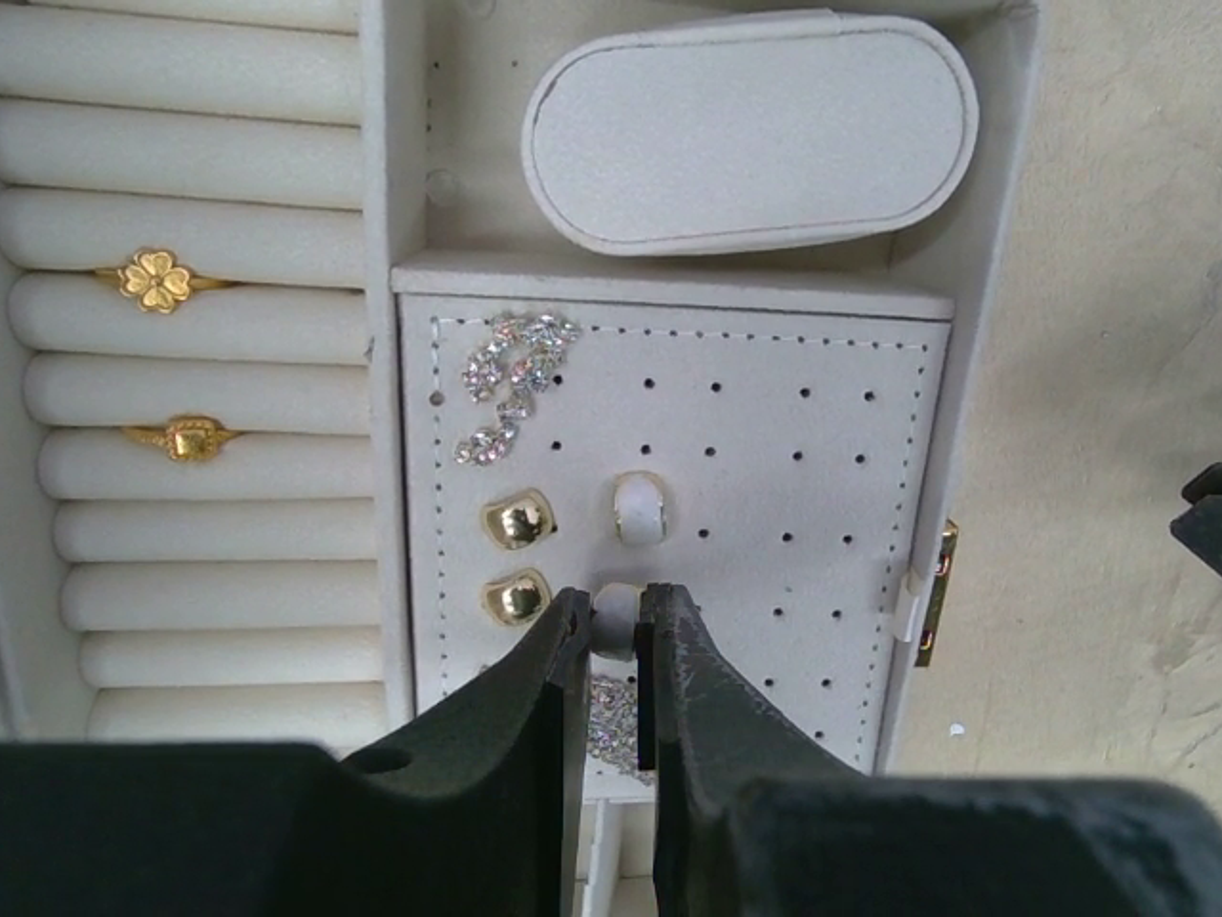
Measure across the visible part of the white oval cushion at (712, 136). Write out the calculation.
Actual size ≈ 7.1 cm
Edge pixels: (522, 152), (976, 114)
Apparent size = √((976 - 522)² + (152 - 114)²) = 456 px
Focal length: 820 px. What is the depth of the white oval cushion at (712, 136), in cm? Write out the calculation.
Distance = focal length × actual size / apparent size = 820 × 7.1 / 456 = 12.8 cm
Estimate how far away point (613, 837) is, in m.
0.184
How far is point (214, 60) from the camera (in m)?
0.125
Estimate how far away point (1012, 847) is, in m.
0.031
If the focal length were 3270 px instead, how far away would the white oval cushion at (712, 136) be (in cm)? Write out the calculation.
Distance = focal length × actual size / apparent size = 3270 × 7.1 / 456 = 50.9 cm
